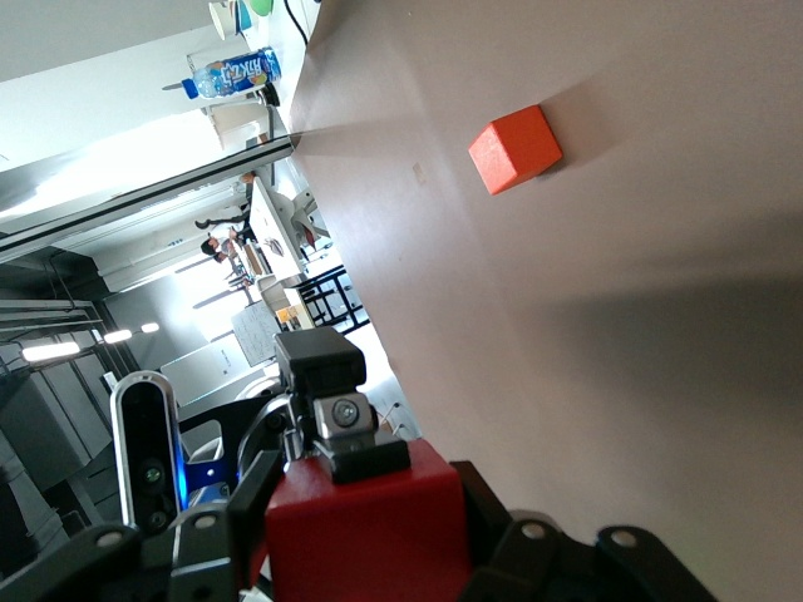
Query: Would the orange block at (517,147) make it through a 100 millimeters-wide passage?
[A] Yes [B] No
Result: A
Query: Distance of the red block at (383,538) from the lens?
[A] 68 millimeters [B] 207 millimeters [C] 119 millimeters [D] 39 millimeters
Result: C
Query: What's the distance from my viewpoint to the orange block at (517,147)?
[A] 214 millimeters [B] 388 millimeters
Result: B
